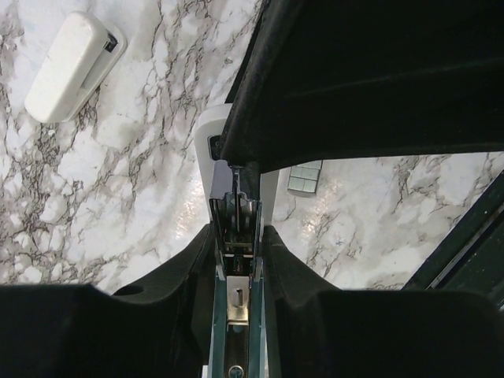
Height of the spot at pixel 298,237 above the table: 0.0cm.
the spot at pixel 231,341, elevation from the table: 17.4cm.
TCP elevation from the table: 16.3cm.
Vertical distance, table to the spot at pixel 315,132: 21.5cm.
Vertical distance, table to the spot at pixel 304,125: 21.7cm.
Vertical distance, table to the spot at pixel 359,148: 21.6cm.
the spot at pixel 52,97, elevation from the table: 4.1cm.
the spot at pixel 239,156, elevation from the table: 20.5cm.
